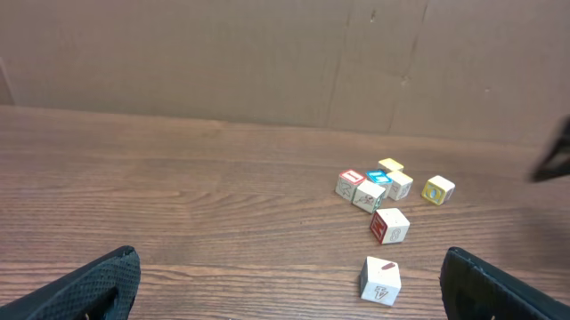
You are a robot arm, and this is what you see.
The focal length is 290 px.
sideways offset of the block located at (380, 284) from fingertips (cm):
right 8.7
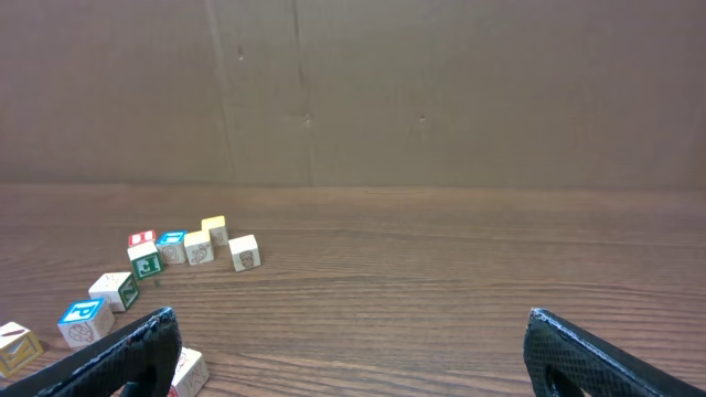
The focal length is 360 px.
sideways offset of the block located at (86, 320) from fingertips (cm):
left 24.4
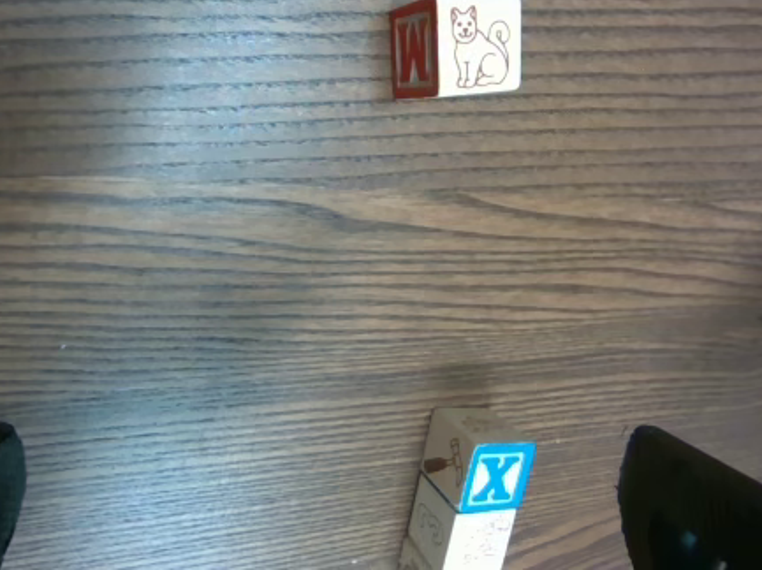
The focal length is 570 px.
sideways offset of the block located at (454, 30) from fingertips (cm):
right 4.3
